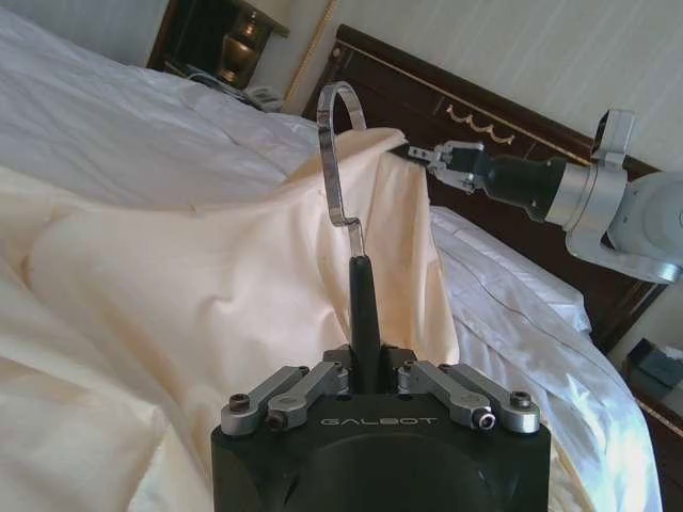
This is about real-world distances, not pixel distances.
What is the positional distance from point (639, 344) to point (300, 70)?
2.189 metres

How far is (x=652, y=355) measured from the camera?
1377mm

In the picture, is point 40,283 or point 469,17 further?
point 469,17

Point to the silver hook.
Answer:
(330, 156)

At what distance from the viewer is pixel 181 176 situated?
727 mm

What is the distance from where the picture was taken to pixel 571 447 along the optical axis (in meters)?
0.597

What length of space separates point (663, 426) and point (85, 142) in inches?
58.33

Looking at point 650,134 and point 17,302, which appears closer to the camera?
point 17,302

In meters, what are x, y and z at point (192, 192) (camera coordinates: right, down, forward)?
(-0.253, -0.116, 0.700)

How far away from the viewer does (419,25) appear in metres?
2.096

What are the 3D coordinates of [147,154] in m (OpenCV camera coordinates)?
(-0.345, -0.190, 0.736)

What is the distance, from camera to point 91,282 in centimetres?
35.2

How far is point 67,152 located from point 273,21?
2126 mm

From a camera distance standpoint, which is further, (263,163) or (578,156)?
(578,156)

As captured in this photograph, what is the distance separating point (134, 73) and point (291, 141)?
0.608m

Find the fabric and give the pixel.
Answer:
(193, 289)

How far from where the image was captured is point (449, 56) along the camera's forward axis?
201.1cm

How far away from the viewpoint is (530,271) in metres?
1.515

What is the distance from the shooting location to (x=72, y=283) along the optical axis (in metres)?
0.344
